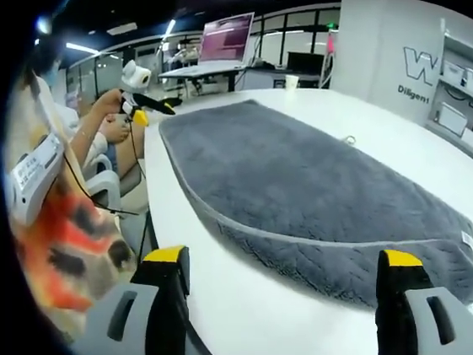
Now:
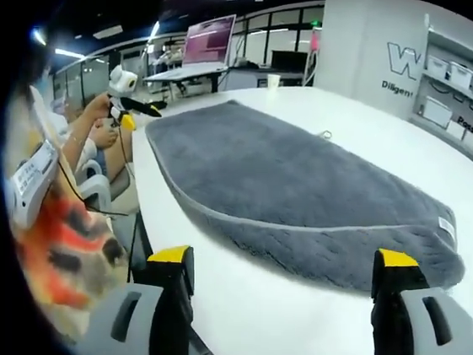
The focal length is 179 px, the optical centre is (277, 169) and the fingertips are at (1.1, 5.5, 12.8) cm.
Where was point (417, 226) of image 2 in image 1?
[443, 241]
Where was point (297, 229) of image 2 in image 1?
[328, 245]
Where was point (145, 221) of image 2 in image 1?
[154, 223]
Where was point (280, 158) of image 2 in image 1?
[305, 165]
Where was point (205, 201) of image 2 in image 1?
[225, 210]
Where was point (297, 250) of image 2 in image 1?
[330, 270]
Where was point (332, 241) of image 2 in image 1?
[364, 258]
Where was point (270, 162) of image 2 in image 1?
[294, 168]
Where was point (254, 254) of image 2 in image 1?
[281, 273]
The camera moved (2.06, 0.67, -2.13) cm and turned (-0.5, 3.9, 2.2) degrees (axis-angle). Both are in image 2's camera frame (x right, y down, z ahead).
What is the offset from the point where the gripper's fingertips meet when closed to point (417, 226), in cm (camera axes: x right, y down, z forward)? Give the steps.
Same point in image 1: (443, 241)
Lens distortion: too large to triangulate
Depth by eye ≈ 19.5 cm
Right of the camera ≈ 20.6 cm
Down from the camera ≈ 8.4 cm
Offset = (right, down, depth) − fingertips = (20.6, 8.4, 19.5) − (1.1, 5.5, 12.8) = (19.5, 2.9, 6.7) cm
Between the fingers? no
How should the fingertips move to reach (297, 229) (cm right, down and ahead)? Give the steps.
Same point in image 1: (328, 245)
Lens distortion: too large to triangulate
Depth by eye ≈ 19.1 cm
Right of the camera ≈ 2.2 cm
Down from the camera ≈ 6.7 cm
Offset = (right, down, depth) − fingertips = (2.2, 6.7, 19.1) − (1.1, 5.5, 12.8) = (1.1, 1.2, 6.3) cm
Between the fingers? no
